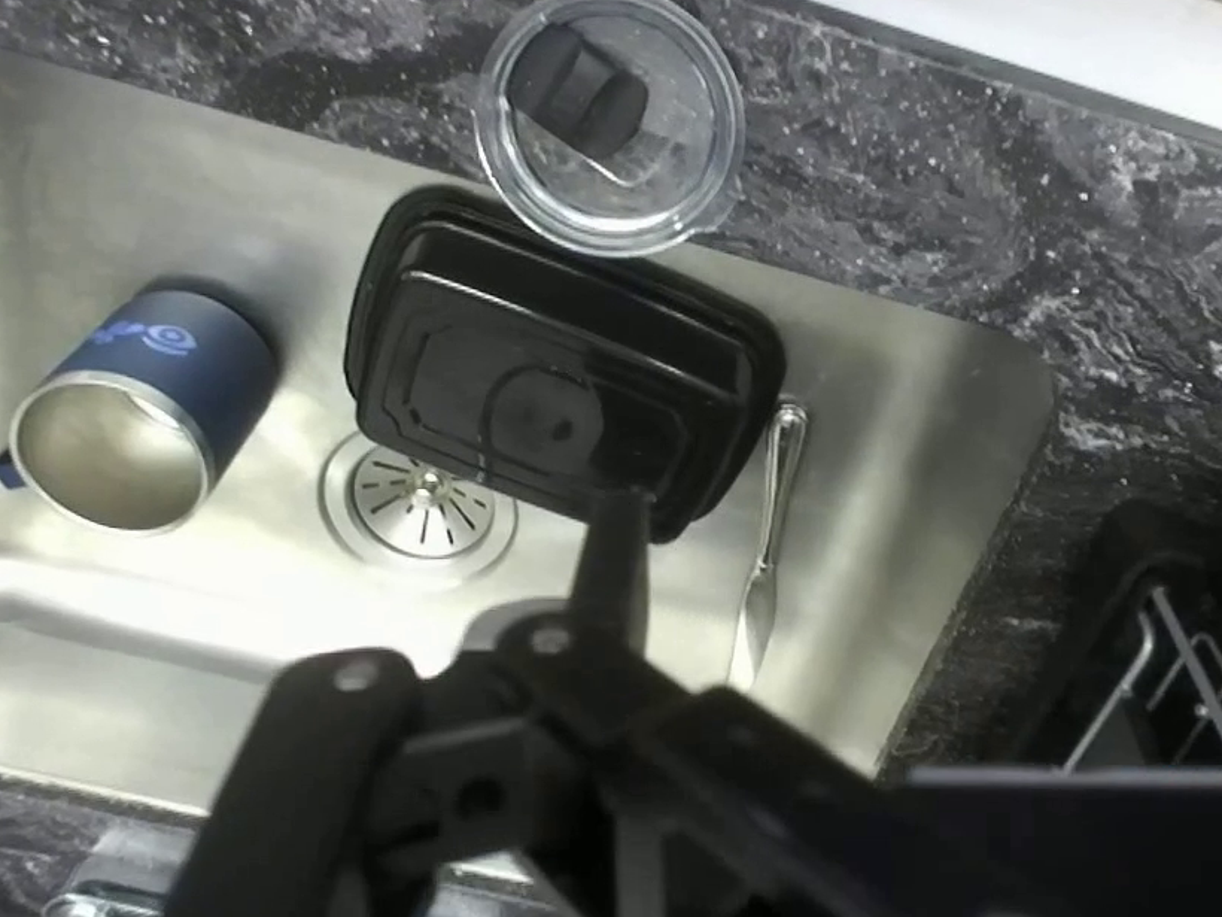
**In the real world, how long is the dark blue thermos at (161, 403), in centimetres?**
12.8 centimetres.

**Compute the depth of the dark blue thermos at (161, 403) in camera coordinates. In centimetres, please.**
51.1 centimetres.

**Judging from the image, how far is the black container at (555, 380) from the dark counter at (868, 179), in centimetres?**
23.3 centimetres.

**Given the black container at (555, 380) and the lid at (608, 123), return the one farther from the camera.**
The black container.

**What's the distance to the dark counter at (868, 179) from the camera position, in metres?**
0.380 metres.

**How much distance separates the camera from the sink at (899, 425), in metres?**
0.612 metres.

